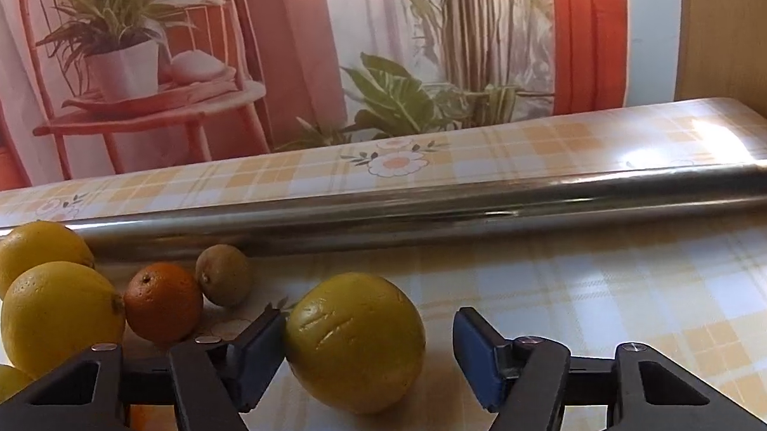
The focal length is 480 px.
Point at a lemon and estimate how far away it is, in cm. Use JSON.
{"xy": [357, 344], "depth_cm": 12.0}
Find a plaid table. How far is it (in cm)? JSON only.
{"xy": [677, 303], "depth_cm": 16.7}
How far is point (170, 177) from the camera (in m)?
0.35
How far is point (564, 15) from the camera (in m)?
0.52
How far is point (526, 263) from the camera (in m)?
0.20
